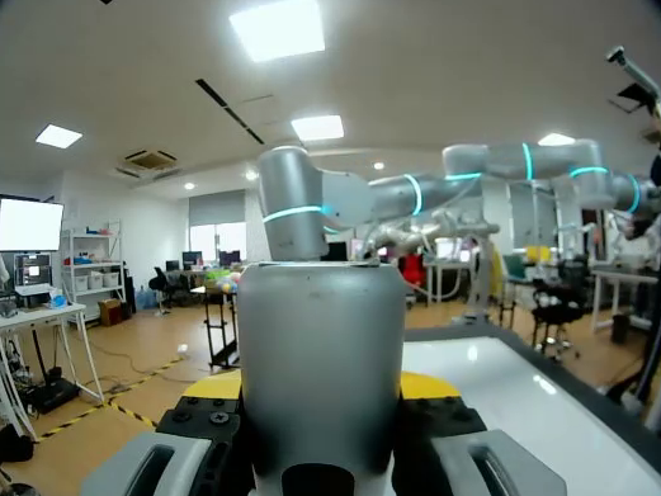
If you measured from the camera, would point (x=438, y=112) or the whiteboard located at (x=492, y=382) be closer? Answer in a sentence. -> Weighing point (x=438, y=112) against the whiteboard located at (x=492, y=382) for camera distance, the nearer is the whiteboard located at (x=492, y=382).
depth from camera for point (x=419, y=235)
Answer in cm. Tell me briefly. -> Point (x=419, y=235) appears at a camera distance of 162.4 cm.
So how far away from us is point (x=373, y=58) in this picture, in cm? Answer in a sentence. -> In this image, the depth of point (x=373, y=58) is roughly 188.1 cm.
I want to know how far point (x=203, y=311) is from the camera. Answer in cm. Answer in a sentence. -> Seen from the camera, point (x=203, y=311) lies at a depth of 440.7 cm.
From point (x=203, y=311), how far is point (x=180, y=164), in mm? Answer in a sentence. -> In the real scene, point (x=203, y=311) and point (x=180, y=164) are separated by 2631 mm, point to point.
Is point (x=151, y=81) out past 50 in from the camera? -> yes
